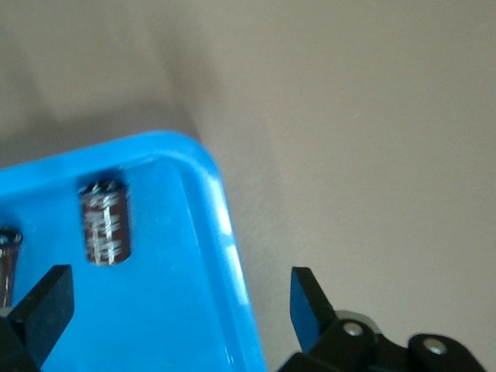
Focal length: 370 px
the dark brown electrolytic capacitor at pixel (103, 197) est. width: 26 mm
the dark brown electrolytic capacitor at pixel (103, 197) real-world length: 50 mm
distance camera to the smooth bright-blue rectangular plastic tray at pixel (169, 309): 269 mm
